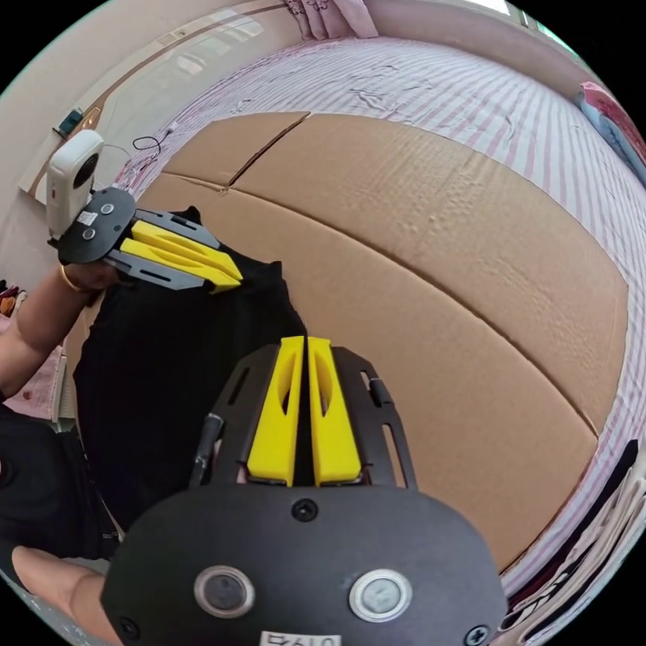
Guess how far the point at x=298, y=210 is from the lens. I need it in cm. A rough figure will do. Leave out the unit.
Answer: 29
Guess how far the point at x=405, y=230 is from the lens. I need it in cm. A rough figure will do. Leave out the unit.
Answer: 24
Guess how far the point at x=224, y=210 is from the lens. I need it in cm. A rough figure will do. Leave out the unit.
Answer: 34
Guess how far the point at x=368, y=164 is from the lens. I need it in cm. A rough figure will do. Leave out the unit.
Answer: 28
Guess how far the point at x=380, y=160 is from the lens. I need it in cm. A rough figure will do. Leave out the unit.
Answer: 28
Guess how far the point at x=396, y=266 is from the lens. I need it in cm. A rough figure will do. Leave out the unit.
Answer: 23
